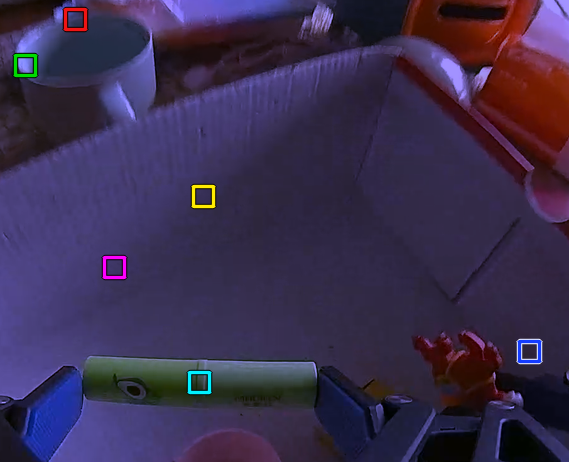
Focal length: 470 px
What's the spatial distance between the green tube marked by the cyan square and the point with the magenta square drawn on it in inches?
Approx. 3.8 inches
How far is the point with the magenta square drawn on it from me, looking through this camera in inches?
Approx. 8.4 inches
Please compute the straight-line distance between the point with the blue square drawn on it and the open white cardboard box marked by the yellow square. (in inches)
Approx. 7.5 inches
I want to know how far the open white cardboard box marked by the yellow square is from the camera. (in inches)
Approx. 8.6 inches
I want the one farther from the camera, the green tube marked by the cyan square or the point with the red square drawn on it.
The point with the red square drawn on it
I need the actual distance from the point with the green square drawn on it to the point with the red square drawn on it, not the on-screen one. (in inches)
Approx. 2.1 inches
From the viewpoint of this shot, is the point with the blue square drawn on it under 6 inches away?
Nope
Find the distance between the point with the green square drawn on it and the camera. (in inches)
Approx. 9.6 inches
